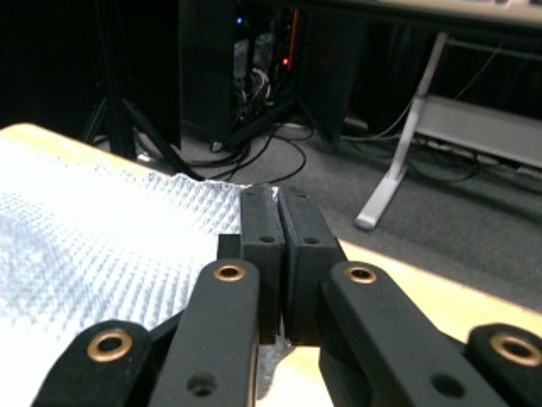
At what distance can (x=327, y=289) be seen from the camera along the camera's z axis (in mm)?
75

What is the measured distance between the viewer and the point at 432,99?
1.361 meters

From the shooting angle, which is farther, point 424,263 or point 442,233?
point 442,233

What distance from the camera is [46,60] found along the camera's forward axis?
112.7 cm

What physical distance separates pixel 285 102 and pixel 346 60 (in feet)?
1.816

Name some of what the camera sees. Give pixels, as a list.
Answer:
- cloth [39,246]

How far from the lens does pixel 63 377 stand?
4.8 cm

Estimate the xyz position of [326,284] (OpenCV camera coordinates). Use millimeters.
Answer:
(11, 17, 78)

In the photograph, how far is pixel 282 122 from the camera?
193.8 centimetres

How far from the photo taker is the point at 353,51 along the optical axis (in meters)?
1.305

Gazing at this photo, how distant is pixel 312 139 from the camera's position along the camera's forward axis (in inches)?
72.37

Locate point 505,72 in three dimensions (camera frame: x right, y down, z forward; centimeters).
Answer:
(91.1, -51.2, 149.8)

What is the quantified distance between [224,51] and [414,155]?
1001 millimetres

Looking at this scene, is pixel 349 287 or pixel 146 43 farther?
pixel 146 43

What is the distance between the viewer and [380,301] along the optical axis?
65 mm

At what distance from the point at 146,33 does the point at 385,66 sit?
104.4cm

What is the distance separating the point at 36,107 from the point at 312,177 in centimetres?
105.9

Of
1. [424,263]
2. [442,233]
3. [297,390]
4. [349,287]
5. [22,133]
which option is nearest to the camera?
[349,287]
